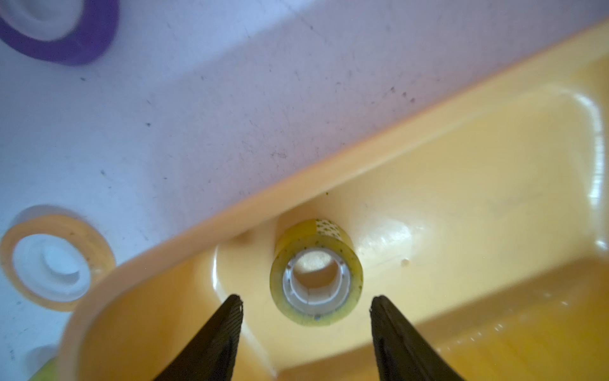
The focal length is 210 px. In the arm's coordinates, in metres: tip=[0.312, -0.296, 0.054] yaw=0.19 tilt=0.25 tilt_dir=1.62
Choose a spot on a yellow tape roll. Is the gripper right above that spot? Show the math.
Yellow tape roll: at (318, 306)
Where the gripper would land: (303, 269)
Offset right in the picture ≈ 0.009 m
Offset up in the picture ≈ -0.013 m
Picture right, in the arm's axes = (cos(yaw), sin(yaw)) = (cos(0.19), sin(0.19)) = (0.982, 0.189)
Picture up, in the arm's axes = (-sin(yaw), cos(yaw)) = (-0.189, 0.982)
Move = offset right * picture right + offset up * picture up = 0.009 * (0.982, 0.189) + (-0.013) * (-0.189, 0.982) = (0.011, -0.011) m
Target = tip + move = (0.312, -0.296) + (0.011, -0.011) = (0.323, -0.307) m
Distance to move = sqrt(0.011^2 + (-0.011)^2) = 0.016 m
Lined up (within 0.02 m)? 0.016 < 0.02, so yes
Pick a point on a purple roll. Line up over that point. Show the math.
Purple roll: at (79, 46)
Where the gripper would land: (303, 269)
Offset right in the picture ≈ -0.094 m
Offset up in the picture ≈ 0.106 m
Picture right, in the arm's axes = (cos(yaw), sin(yaw)) = (cos(0.19), sin(0.19)) = (0.982, 0.189)
Picture up, in the arm's axes = (-sin(yaw), cos(yaw)) = (-0.189, 0.982)
Move = offset right * picture right + offset up * picture up = -0.094 * (0.982, 0.189) + 0.106 * (-0.189, 0.982) = (-0.112, 0.086) m
Target = tip + move = (0.312, -0.296) + (-0.112, 0.086) = (0.200, -0.210) m
Distance to move = sqrt((-0.112)^2 + 0.086^2) = 0.141 m
Lined up to begin with (within 0.02 m)? 0.141 >= 0.02, so no
